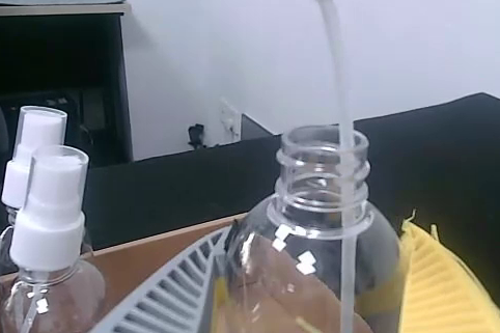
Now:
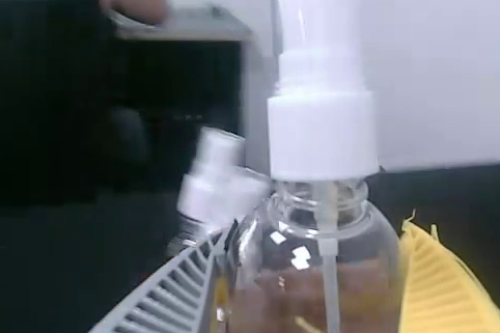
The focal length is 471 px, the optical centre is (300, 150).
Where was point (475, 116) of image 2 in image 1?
[355, 78]
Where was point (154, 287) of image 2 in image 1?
on the gripper
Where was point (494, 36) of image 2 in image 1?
[364, 0]
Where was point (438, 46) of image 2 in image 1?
[315, 11]
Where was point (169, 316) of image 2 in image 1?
on the gripper
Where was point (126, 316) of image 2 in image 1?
on the gripper
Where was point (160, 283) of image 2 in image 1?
on the gripper
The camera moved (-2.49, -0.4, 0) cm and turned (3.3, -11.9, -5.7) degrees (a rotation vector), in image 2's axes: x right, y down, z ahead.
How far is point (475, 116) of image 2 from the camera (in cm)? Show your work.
Same point in image 1: (355, 78)
Lens distortion: small
Without the rotation = (355, 78) rotated by (-3.3, 11.9, 5.7) degrees = (463, 114)
Parallax in x = 463 - 475 = -12 px
Pixels from centre = 463 - 300 = 163 px
Depth = (focal length * move right - pixels from centre * move ahead) / parallax = (471 * (-2.49) - 163 * 0) / (-12) = (-1172.79 - 0) / (-12) = -1172.79 / (-12) = 97.7 cm
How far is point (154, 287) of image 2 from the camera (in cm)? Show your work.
Same point in image 1: it moves with the camera, so can't triangulate
Depth ~ 9.9 cm
